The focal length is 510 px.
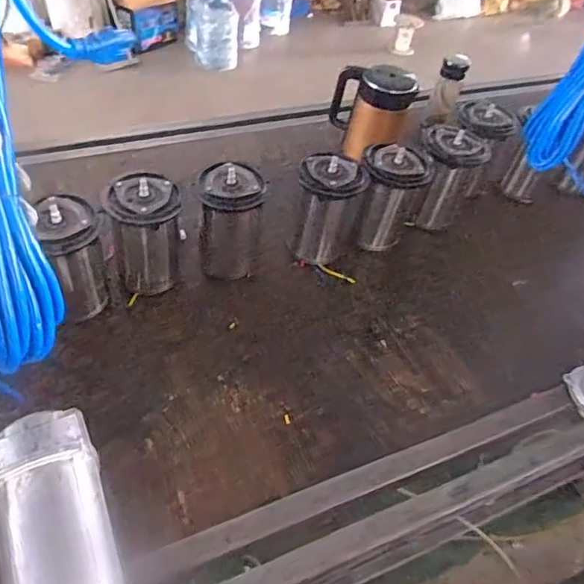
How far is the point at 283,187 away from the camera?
57.30 inches

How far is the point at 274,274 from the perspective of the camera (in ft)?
3.524

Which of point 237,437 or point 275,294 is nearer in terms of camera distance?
point 237,437

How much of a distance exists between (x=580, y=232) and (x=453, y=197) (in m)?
0.376

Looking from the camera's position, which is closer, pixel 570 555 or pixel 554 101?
pixel 554 101

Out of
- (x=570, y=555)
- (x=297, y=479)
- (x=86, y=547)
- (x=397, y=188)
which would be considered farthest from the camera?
(x=570, y=555)

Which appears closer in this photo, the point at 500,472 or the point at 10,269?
the point at 10,269

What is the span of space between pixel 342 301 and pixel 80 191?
2.192 feet

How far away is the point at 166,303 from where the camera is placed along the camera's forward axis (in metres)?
0.998

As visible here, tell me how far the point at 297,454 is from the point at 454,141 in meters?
0.748

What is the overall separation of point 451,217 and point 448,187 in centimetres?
12.0

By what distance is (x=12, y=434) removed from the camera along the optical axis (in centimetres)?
63.9

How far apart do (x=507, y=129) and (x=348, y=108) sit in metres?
0.385

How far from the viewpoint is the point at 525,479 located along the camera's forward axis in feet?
2.825

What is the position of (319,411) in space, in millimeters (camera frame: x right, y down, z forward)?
(42, 195, 895)

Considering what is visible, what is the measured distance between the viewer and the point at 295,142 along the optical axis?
1.527m

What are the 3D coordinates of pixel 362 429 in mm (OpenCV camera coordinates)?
(112, 223, 893)

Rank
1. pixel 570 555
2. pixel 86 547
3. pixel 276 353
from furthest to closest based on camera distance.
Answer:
pixel 570 555, pixel 276 353, pixel 86 547

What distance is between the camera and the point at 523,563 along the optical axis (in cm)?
161.2

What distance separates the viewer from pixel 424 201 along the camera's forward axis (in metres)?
1.179

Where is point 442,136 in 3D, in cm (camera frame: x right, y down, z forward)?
(33.2, -35.5, 114.8)

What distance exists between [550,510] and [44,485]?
5.098 feet

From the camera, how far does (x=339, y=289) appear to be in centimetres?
106.3
